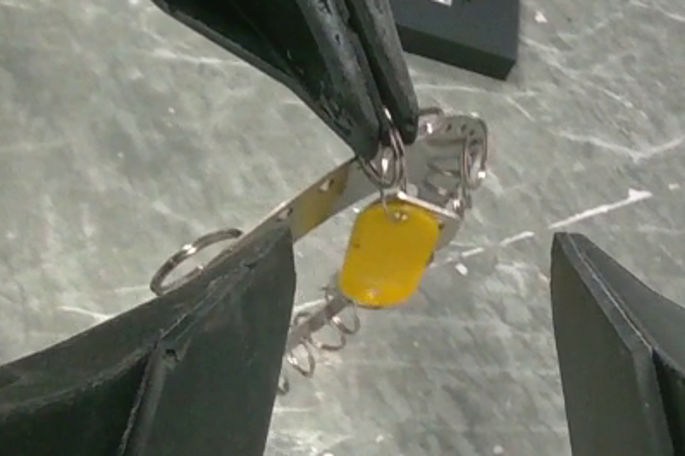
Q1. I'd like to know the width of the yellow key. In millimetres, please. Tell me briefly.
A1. To grasp the yellow key, the gripper must open about 20 mm.

